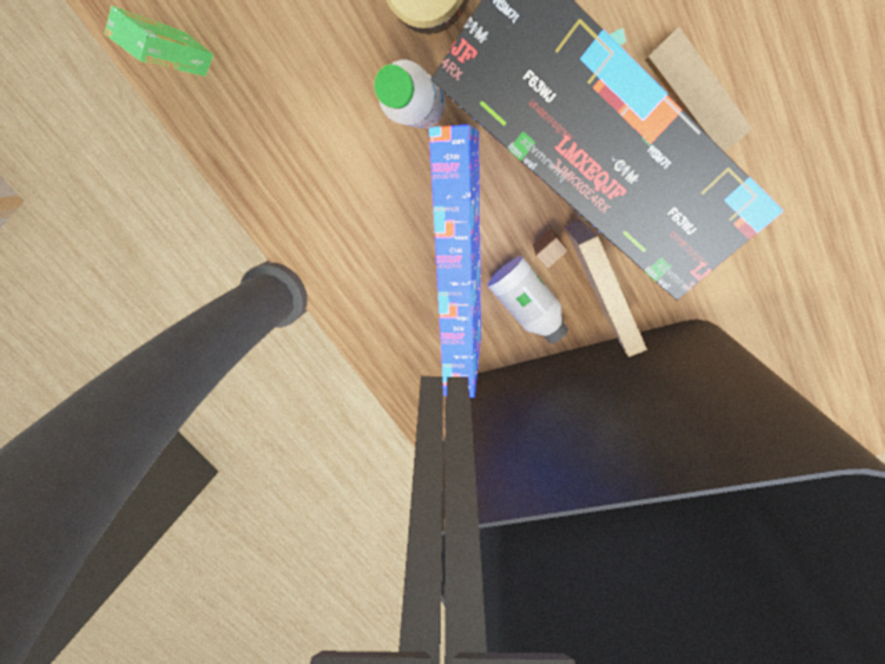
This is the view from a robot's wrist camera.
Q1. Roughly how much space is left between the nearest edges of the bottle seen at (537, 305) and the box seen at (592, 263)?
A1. 4 cm

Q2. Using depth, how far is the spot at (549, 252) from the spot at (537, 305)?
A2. 6 cm

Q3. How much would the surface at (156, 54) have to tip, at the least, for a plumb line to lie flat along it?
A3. 0 deg

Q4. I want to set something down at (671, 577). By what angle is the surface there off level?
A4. 90 deg

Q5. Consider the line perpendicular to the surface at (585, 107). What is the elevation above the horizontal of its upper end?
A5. 90 deg

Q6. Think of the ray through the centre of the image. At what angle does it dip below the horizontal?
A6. 64 deg

